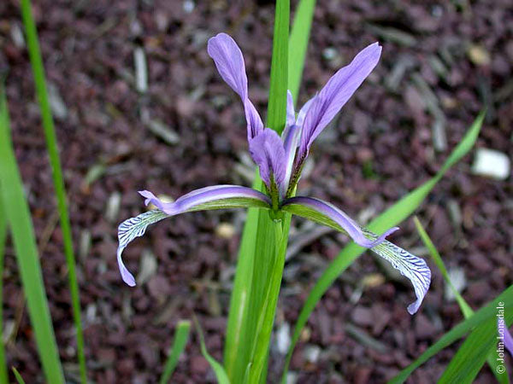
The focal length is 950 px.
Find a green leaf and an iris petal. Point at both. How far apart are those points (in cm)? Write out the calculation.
Green leaf: at (380, 226), depth ≈ 27.7 cm
Iris petal: at (180, 207), depth ≈ 21.4 cm
Difference across the image ≈ 5.4 cm
Depth difference = 27.7 − 21.4 = 6.3 cm
Distance = √(difference across the image² + depth difference²) = √(5.4² + 6.3²) = 8.3 cm
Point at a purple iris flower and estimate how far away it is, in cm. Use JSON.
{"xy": [284, 166], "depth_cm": 22.5}
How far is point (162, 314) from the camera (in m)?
0.39
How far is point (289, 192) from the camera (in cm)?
23.2
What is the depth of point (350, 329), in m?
0.39
